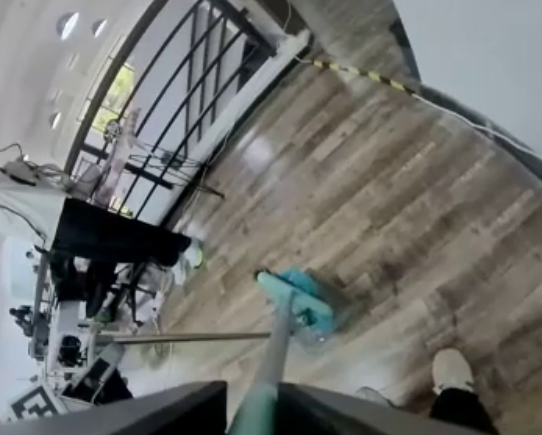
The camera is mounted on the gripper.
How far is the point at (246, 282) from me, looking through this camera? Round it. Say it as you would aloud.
four feet
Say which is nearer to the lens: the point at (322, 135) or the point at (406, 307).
the point at (406, 307)
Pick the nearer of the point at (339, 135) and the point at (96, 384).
the point at (96, 384)
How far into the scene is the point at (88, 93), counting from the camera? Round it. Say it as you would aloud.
sixteen feet
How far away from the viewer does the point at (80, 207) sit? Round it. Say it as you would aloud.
three feet
